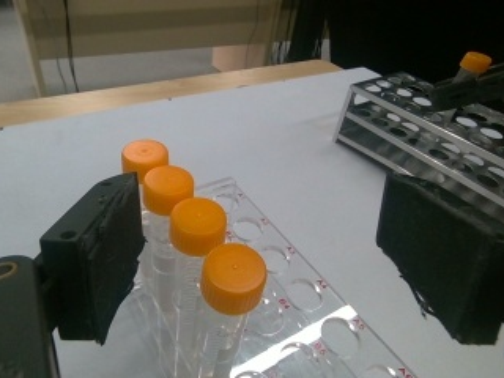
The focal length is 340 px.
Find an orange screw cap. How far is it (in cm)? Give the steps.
Pixel: (199, 218)
Endpoints: (170, 227), (226, 227)
Size in pixels = 226 - 170 = 56 px
Physical size ≈ 2.0 cm
Depth = focal length × physical size / size in pixels = 340 × 2.0 / 56 = 12.1 cm
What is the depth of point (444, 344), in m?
0.226
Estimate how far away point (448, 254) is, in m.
0.075
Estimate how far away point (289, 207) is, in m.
0.318
